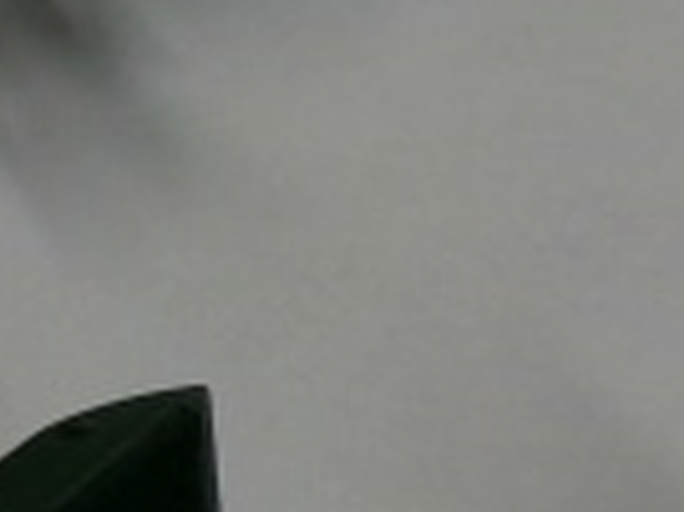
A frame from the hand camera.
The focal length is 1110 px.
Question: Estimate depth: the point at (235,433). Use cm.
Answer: 24.9 centimeters

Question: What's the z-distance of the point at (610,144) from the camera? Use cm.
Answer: 24.9 centimeters

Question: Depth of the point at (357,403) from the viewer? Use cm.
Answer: 23.8 centimeters

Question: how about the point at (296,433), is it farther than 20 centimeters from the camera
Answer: Yes

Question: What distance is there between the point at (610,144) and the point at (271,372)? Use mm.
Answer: 92 millimeters

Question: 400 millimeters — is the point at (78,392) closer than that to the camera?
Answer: Yes

